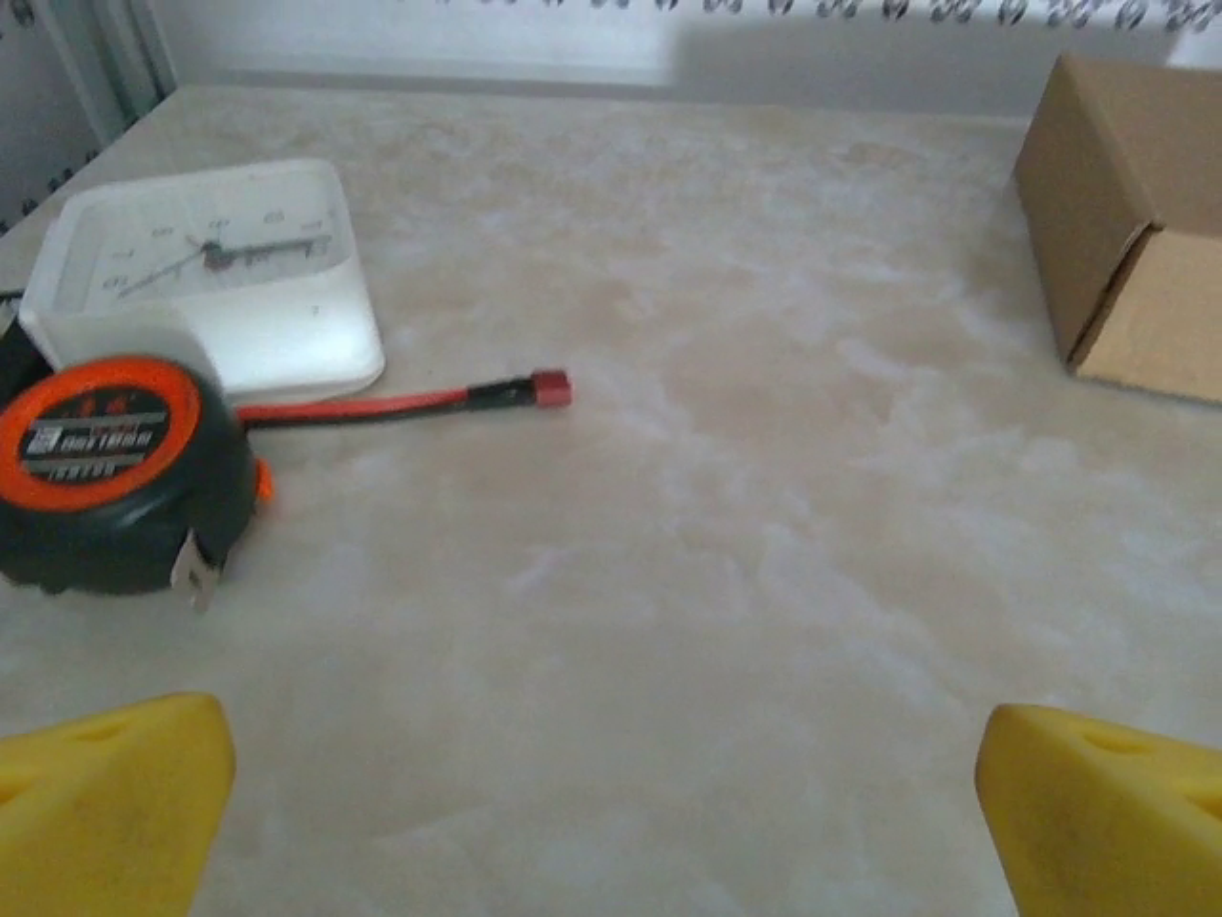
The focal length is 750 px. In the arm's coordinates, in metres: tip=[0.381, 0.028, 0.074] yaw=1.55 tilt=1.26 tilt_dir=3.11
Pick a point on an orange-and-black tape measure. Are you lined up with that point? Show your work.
Orange-and-black tape measure: at (115, 478)
Where the gripper would land if lowered straight down: (587, 896)
Offset right in the picture ≈ -0.103 m
Offset up in the picture ≈ 0.067 m
Picture right, in the arm's axes = (cos(yaw), sin(yaw)) = (cos(1.55), sin(1.55)) = (0.021, 1.000)
Picture up, in the arm's axes = (-sin(yaw), cos(yaw)) = (-1.000, 0.021)
Move = offset right × picture right + offset up × picture up = -0.103 × (0.021, 1.000) + 0.067 × (-1.000, 0.021) = (-0.069, -0.102) m
New position = tip + move = (0.381, 0.028) + (-0.069, -0.102) = (0.312, -0.074) m
Length of the move = √((-0.069)² + (-0.102)²) = 0.123 m
Lined up (within 0.02 m)? 0.123 ≥ 0.02, so no
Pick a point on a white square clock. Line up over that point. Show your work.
White square clock: at (207, 272)
Where the gripper would land if lowered straight down: (587, 896)
Offset right in the picture ≈ -0.116 m
Offset up in the picture ≈ 0.151 m
Picture right, in the arm's axes = (cos(yaw), sin(yaw)) = (cos(1.55), sin(1.55)) = (0.021, 1.000)
Picture up, in the arm's axes = (-sin(yaw), cos(yaw)) = (-1.000, 0.021)
Move = offset right × picture right + offset up × picture up = -0.116 × (0.021, 1.000) + 0.151 × (-1.000, 0.021) = (-0.153, -0.113) m
New position = tip + move = (0.381, 0.028) + (-0.153, -0.113) = (0.228, -0.085) m
Length of the move = √((-0.153)² + (-0.113)²) = 0.190 m
Lined up to begin with (within 0.02 m)? 0.190 ≥ 0.02, so no
